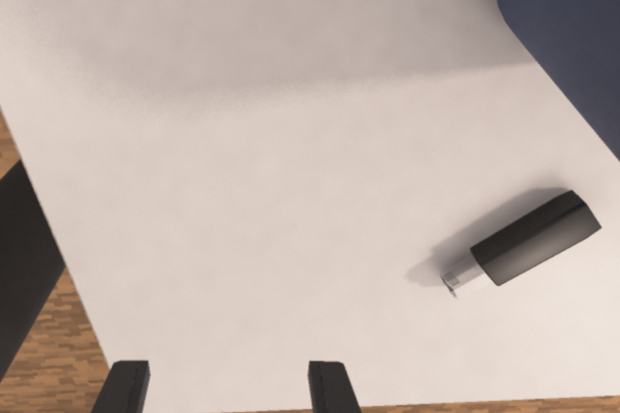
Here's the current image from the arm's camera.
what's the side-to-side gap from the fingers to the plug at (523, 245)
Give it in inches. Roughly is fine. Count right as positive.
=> 4
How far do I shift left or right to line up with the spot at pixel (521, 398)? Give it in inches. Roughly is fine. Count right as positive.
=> 6
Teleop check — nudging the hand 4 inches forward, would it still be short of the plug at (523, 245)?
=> nope
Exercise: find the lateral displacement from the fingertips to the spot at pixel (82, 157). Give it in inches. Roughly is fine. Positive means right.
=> -2
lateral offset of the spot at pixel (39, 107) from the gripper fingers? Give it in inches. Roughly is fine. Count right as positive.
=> -3
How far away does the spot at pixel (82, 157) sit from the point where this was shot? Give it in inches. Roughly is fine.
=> 7
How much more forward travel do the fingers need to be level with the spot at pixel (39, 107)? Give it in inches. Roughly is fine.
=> 3
